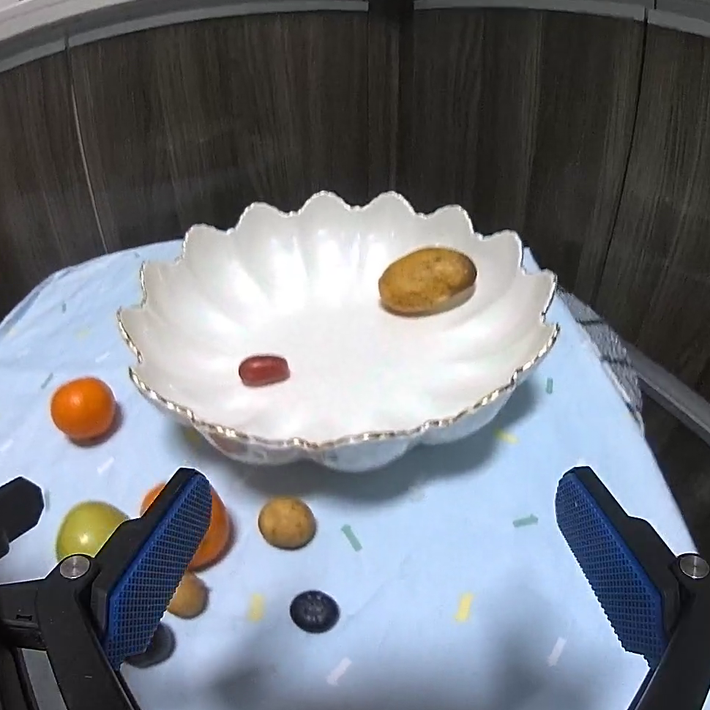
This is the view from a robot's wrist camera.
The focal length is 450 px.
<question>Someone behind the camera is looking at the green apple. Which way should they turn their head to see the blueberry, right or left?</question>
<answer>Right</answer>
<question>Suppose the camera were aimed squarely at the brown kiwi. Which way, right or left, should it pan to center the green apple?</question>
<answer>Left</answer>
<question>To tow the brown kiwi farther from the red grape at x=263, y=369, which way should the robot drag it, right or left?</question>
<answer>Right</answer>
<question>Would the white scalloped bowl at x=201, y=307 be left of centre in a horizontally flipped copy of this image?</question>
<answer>No</answer>
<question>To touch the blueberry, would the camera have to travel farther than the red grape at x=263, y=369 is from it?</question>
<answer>No</answer>
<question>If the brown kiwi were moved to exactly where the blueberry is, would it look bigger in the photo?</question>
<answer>Yes</answer>
